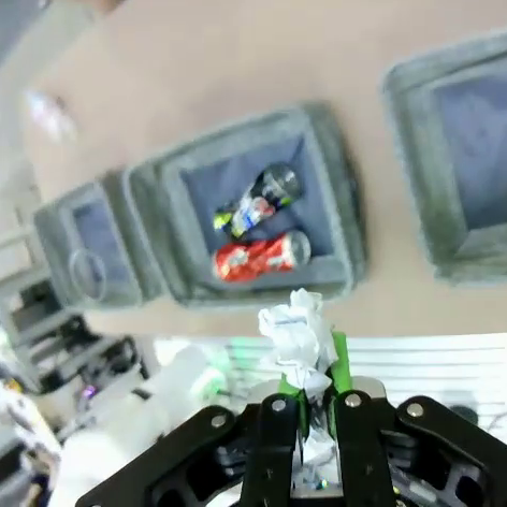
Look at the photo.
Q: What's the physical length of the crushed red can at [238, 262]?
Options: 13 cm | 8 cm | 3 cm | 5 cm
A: 13 cm
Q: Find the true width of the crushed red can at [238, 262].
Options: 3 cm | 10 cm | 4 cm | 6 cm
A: 4 cm
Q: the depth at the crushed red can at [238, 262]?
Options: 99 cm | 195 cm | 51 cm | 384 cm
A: 51 cm
